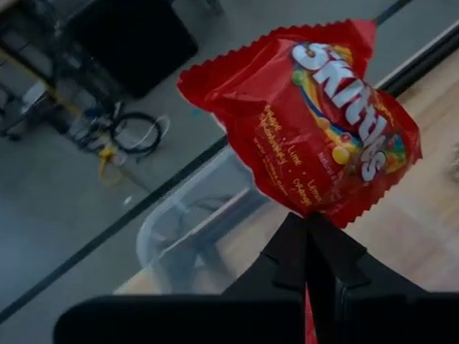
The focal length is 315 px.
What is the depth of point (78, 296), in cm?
161.3
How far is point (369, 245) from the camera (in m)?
0.348
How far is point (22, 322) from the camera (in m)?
1.665
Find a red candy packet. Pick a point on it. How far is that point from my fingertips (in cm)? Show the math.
Where the fingertips would meet: at (298, 227), depth ~ 11.0 cm
Red candy packet: at (316, 121), depth ~ 9.6 cm
Forward = object depth - fingertip depth = 9.6 - 11.0 = -1.4 cm
Right of the fingertips ~ 0.4 cm
Down from the fingertips ~ -3.5 cm
Straight-line distance = sqrt(forward**2 + right**2 + down**2) = sqrt((-1.4)**2 + 0.4**2 + (-3.5)**2) = 3.8 cm
